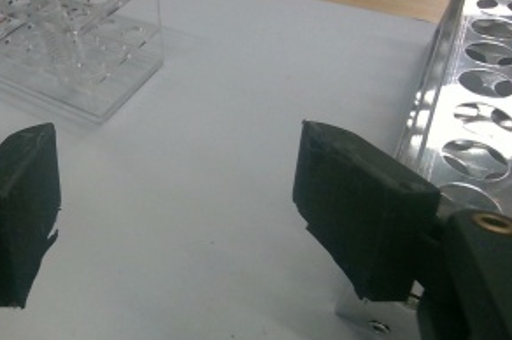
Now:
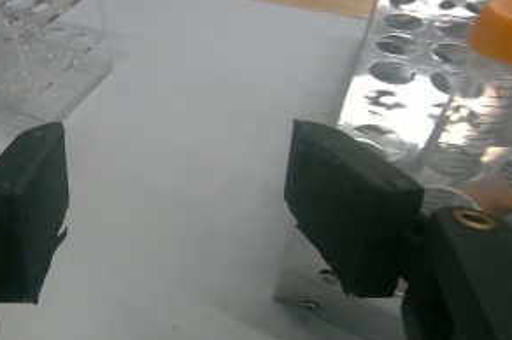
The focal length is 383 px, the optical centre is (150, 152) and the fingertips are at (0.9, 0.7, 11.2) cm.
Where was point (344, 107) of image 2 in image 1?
[433, 119]
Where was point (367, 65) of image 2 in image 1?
[457, 74]
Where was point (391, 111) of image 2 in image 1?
[488, 126]
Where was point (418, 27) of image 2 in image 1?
out of view
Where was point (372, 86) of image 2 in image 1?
[464, 98]
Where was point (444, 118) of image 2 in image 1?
out of view
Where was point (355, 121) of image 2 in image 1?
[445, 136]
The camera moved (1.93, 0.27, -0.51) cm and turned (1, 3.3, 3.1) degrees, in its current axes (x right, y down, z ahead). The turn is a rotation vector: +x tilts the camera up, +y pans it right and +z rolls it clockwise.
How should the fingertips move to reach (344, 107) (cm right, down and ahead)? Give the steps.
Match in image 1: (433, 119)
Lens distortion: small
Corrected for the turn = (433, 119) rotated by (-1, -3.3, -3.1) degrees = (398, 113)
Disparity in x = 398 - 344 = 54 px
Pixels from centre = 398 - 150 = 248 px
Depth = (focal length × move right - pixels from centre × move ahead) / disparity = (383 × 1.93 - 248 × (-0.51)) / 54 = (739.19 - (-126.48)) / 54 = 865.67 / 54 = 16.0 cm
Right of the camera = (x - centre x) × depth / focal length = (344 - 150) × 16.0 / 383 = 8.1 cm
Down from the camera = (y - centre y) × depth / focal length = (107 - 152) × 16.0 / 383 = -1.9 cm
From the fingertips = (right, down, depth) - fingertips = (8.1, -1.9, 16.0) - (0.9, 0.7, 11.2) = (7.2, -2.6, 4.8) cm
Would closing now pinch that exact spot? no
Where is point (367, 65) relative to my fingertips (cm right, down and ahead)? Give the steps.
Match in image 1: (457, 74)
Lens distortion: small
Corrected for the turn = (457, 74) rotated by (-1, -3.3, -3.1) degrees = (417, 69)
Disparity in x = 417 - 367 = 50 px
Pixels from centre = 417 - 150 = 267 px
Depth = (focal length × move right - pixels from centre × move ahead) / disparity = (383 × 1.93 - 267 × (-0.51)) / 50 = (739.19 - (-136.17)) / 50 = 875.36 / 50 = 17.5 cm
Right of the camera = (x - centre x) × depth / focal length = (367 - 150) × 17.5 / 383 = 9.9 cm
Down from the camera = (y - centre y) × depth / focal length = (65 - 152) × 17.5 / 383 = -4.0 cm
From the fingertips = (right, down, depth) - fingertips = (9.9, -4.0, 17.5) - (0.9, 0.7, 11.2) = (9.0, -4.7, 6.3) cm
Would closing now pinch that exact spot? no
